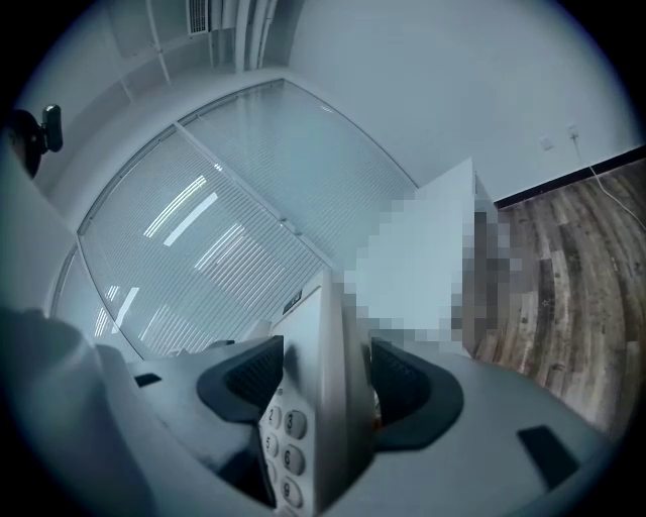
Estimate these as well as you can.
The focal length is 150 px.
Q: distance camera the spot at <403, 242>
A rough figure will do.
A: 492 mm
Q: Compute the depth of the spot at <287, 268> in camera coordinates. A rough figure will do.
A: 739 mm
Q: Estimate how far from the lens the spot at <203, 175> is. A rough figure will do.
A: 670 mm
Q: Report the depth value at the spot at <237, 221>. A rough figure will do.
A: 699 mm
